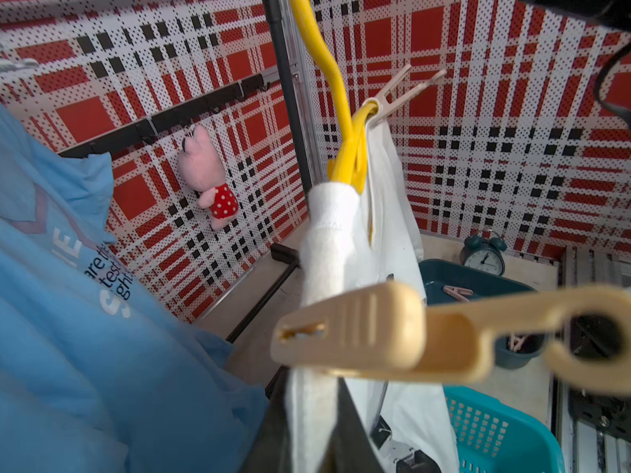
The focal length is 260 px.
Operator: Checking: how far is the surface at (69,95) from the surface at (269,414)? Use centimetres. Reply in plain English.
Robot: The segment joining the surface at (69,95) and the surface at (269,414) has a length of 58.2 cm.
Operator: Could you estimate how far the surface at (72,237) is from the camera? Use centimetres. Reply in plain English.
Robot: From the lens, the surface at (72,237) is about 29.5 cm away.
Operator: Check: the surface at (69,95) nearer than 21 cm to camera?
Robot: No.
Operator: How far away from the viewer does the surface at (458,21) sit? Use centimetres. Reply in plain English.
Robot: The surface at (458,21) sits 55.7 cm from the camera.
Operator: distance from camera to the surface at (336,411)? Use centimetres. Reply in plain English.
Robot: The distance between the lens and the surface at (336,411) is 6.7 cm.
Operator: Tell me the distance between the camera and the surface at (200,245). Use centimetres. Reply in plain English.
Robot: The surface at (200,245) has a depth from the camera of 71.0 cm.
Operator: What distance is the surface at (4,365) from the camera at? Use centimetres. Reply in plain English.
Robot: The picture puts the surface at (4,365) at a depth of 15.0 cm.
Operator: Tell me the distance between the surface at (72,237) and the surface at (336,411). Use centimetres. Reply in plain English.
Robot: From the surface at (72,237) to the surface at (336,411) it is 36.6 cm.
